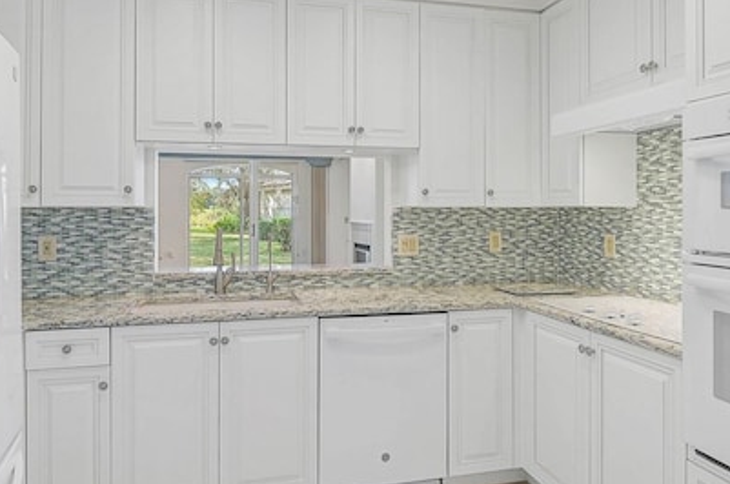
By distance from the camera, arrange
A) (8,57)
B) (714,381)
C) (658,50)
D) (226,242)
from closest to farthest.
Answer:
(8,57), (714,381), (658,50), (226,242)

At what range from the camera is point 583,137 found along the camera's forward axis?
2678mm

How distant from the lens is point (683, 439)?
1789 millimetres

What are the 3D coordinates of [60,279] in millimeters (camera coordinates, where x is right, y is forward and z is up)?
(-1448, 2701, -174)

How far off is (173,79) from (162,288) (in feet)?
3.33

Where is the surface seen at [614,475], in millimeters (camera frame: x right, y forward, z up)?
(906, 2156, -846)

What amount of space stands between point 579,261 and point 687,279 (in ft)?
4.99

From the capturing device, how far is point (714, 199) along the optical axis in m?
1.59

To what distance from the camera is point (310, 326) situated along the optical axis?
2496mm

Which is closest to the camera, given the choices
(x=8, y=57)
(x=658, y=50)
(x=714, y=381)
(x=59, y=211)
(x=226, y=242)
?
(x=8, y=57)

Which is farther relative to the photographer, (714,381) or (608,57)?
(608,57)

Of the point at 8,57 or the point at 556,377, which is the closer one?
the point at 8,57

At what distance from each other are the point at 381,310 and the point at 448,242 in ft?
2.81

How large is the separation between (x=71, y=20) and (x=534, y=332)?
248 centimetres

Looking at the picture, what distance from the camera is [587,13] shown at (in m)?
2.63

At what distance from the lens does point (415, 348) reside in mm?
2619

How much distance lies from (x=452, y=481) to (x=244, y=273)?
1414 millimetres

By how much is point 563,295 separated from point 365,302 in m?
0.99

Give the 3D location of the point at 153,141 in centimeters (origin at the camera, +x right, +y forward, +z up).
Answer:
(-96, 254, 46)

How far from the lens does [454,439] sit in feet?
8.88

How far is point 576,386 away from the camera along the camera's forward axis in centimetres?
235

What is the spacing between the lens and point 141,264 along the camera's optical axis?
2790mm

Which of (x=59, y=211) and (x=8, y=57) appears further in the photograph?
(x=59, y=211)
